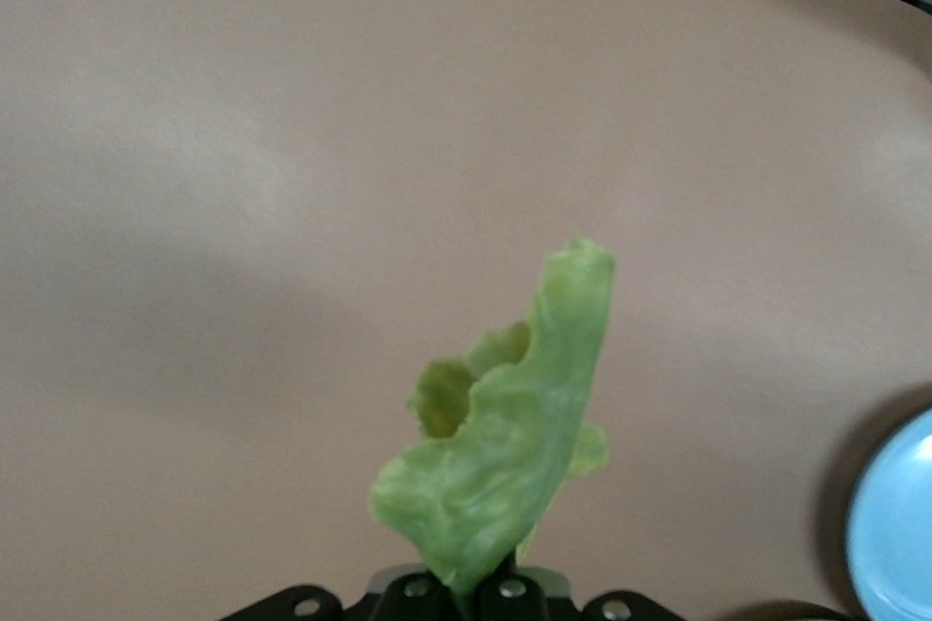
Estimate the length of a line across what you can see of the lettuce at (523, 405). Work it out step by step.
True size ≈ 5.8 cm
Edge pixels: (401, 535), (609, 315)
Size in the image = √((609 − 401)² + (535 − 315)²) = 303 px
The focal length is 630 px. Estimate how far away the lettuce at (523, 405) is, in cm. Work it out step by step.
Depth = focal length × true size / size in the image = 630 × 5.8 / 303 = 12.1 cm
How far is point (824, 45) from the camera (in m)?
0.405
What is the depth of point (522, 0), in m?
0.390
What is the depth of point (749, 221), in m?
0.414
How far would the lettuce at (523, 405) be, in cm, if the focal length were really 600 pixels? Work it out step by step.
Depth = focal length × true size / size in the image = 600 × 5.8 / 303 = 11.5 cm
